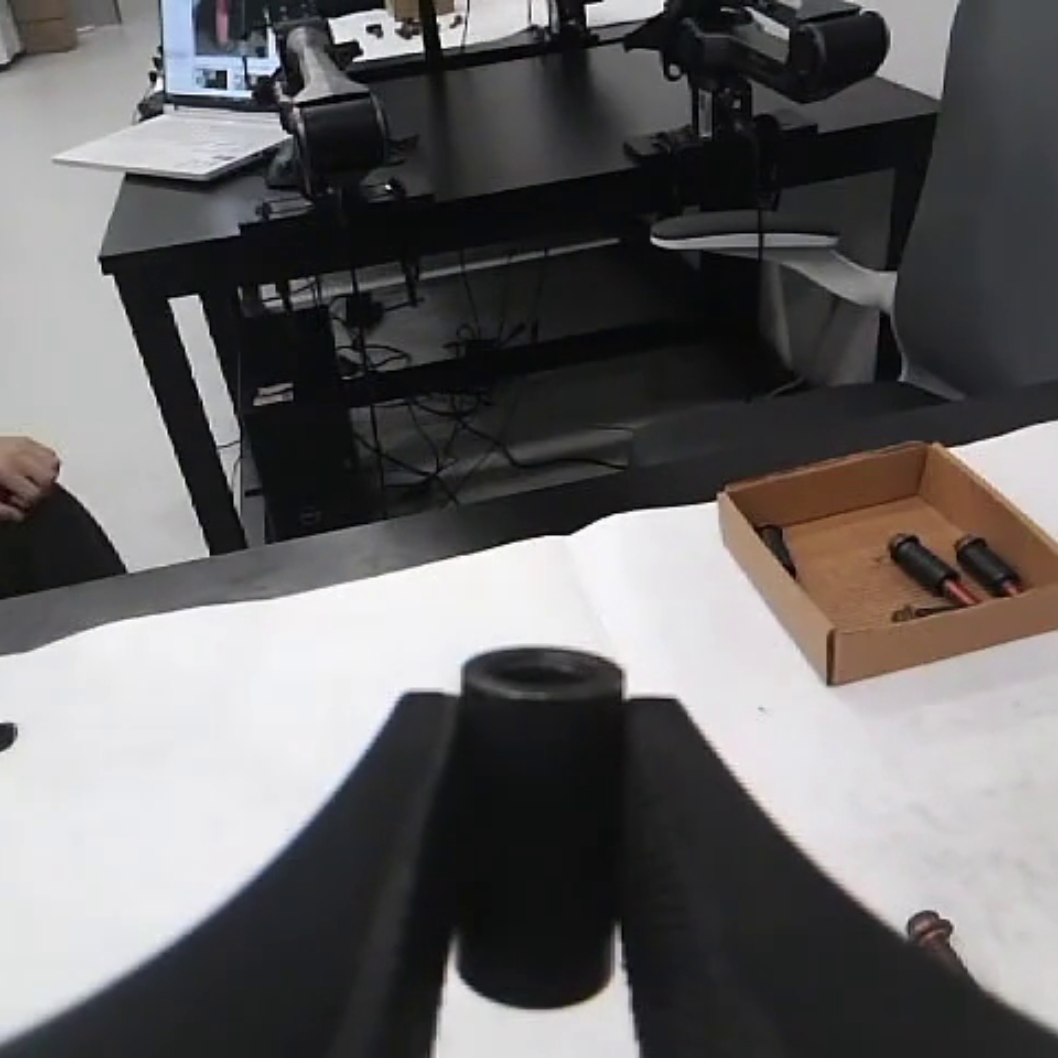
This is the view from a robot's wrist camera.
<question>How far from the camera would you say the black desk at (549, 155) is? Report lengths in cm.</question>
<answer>approx. 155.0 cm</answer>
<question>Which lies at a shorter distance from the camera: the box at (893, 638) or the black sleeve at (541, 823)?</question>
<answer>the black sleeve</answer>
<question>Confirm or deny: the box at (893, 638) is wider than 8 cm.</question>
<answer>yep</answer>
